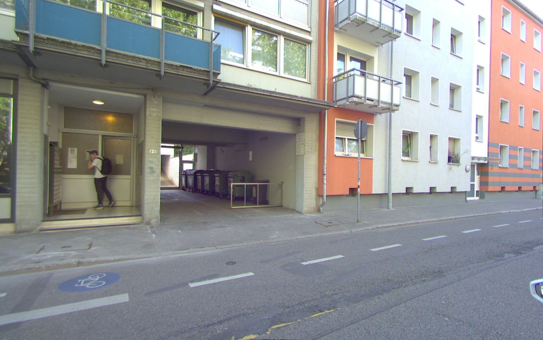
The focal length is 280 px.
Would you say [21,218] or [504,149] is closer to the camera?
[21,218]

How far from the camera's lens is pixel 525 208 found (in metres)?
13.9

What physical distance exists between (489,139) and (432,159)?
635 cm

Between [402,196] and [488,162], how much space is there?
27.3 ft

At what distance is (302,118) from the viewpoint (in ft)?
33.0

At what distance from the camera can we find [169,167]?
30.2 metres

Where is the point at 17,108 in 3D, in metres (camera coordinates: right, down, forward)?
(-5.62, -1.35, 6.11)

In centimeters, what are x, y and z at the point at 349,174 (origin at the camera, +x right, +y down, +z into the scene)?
(298, 10, 1098)

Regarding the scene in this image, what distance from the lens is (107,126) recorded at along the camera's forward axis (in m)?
9.10

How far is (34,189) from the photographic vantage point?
20.6 ft

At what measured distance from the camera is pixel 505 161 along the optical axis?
59.3 ft

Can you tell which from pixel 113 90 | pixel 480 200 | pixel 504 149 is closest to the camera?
pixel 113 90

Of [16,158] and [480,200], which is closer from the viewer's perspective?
[16,158]

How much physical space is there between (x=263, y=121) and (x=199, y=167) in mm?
11567

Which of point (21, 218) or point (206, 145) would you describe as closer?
point (21, 218)

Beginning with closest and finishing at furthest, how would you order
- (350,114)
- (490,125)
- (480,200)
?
1. (350,114)
2. (480,200)
3. (490,125)

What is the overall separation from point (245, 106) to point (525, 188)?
2250cm

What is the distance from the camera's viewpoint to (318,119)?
10341mm

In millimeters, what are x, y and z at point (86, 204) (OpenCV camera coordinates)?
(-5950, 974, 8837)

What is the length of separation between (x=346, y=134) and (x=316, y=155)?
185 cm

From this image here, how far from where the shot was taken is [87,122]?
8.86m

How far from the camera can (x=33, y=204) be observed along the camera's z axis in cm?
627

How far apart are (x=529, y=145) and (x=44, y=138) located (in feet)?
89.9
